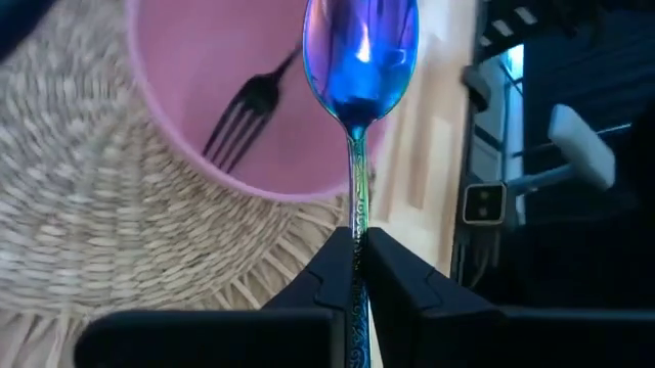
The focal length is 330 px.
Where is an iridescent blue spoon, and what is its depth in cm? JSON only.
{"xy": [360, 51], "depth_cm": 10.4}
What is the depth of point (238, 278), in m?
0.225
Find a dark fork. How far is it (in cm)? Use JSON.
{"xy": [241, 115], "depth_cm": 22.7}
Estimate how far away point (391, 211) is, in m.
0.316
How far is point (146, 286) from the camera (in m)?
0.193
